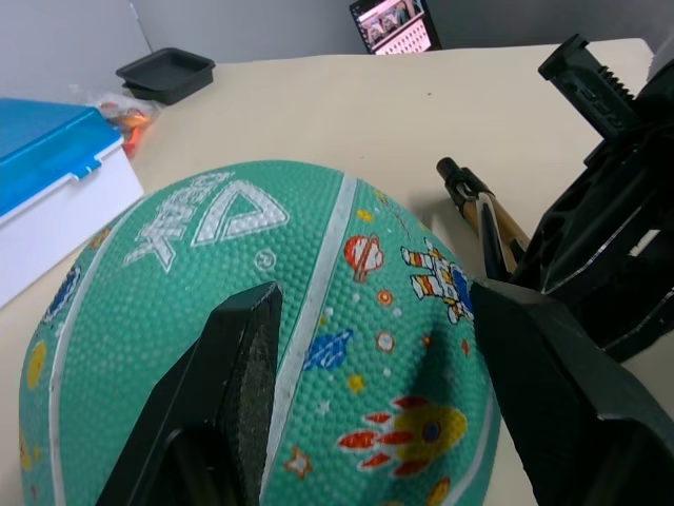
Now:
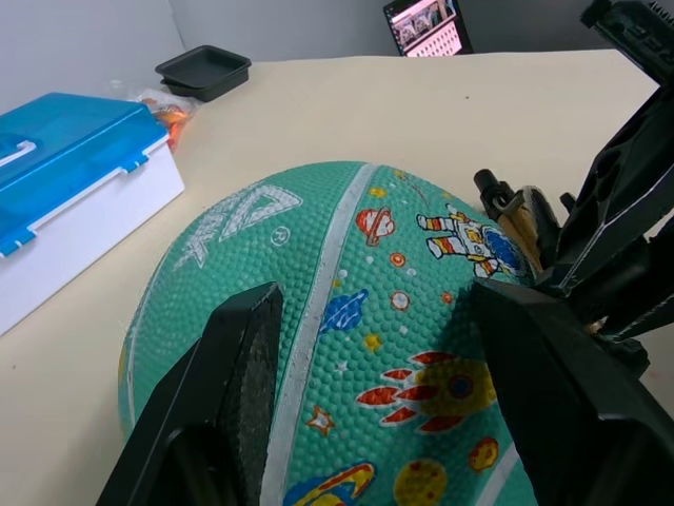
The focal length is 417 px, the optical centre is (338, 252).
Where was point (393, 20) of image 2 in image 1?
[360, 19]
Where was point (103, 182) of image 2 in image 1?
[53, 189]
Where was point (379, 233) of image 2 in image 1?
moved
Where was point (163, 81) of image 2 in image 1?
[125, 85]
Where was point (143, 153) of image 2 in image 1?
[96, 158]
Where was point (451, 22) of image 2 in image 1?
[419, 20]
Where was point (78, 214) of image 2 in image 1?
[26, 223]
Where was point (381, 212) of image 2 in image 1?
moved
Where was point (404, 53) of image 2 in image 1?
[373, 51]
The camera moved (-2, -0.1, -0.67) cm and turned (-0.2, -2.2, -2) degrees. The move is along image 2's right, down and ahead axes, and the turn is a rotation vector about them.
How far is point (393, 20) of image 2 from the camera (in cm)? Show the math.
Same point in image 1: (360, 19)
Lens distortion: small
Without the rotation = (360, 19) rotated by (0.2, 2.2, 2) degrees = (384, 18)
Parallax in x = 384 - 393 = -9 px, too small to triangulate
Estimated depth ≈ 88.4 cm
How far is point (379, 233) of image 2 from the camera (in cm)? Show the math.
Same point in image 1: it moved, so can't triangulate
Estimated depth ≈ 11.3 cm
